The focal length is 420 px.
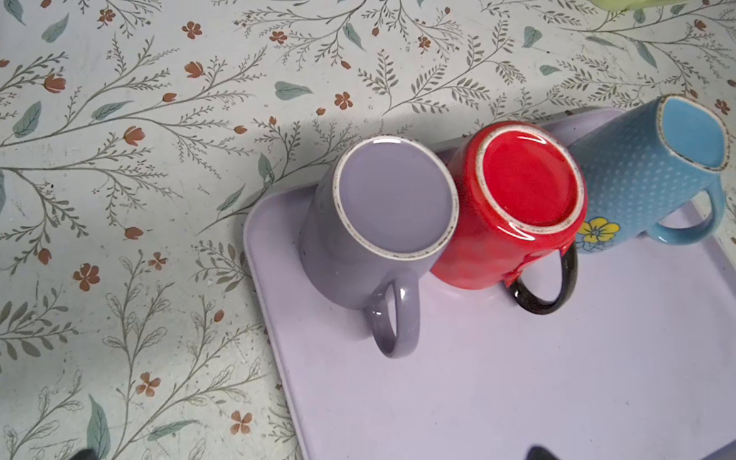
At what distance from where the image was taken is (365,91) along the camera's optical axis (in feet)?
1.229

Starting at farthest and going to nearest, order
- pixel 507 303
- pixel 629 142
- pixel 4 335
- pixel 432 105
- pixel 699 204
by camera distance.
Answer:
pixel 699 204, pixel 432 105, pixel 507 303, pixel 629 142, pixel 4 335

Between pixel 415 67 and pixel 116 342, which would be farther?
pixel 415 67

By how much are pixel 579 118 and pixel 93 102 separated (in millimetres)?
412

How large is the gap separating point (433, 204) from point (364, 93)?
0.165 m

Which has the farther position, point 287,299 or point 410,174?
point 287,299

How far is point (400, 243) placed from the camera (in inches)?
9.16

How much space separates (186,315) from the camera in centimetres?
26.8

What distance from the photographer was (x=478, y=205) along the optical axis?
259 millimetres

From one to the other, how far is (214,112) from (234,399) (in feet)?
0.669

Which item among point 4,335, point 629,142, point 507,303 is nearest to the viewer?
point 4,335

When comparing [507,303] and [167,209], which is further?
[507,303]

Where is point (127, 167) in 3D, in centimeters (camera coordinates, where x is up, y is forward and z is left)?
(4.3, 29.1, 17.8)

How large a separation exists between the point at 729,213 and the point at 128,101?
535mm

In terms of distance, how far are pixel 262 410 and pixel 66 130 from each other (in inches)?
9.38

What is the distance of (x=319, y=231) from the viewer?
0.817ft

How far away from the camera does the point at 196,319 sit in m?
0.269

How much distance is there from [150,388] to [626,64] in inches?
20.48

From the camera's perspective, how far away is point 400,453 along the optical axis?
0.903 feet

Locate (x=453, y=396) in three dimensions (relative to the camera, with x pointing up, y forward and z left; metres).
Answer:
(-0.106, 0.299, -0.056)

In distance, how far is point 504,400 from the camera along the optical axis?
12.11 inches

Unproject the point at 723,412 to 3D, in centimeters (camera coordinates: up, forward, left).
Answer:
(-12.7, 35.3, -26.0)

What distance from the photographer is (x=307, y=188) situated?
31.7 centimetres
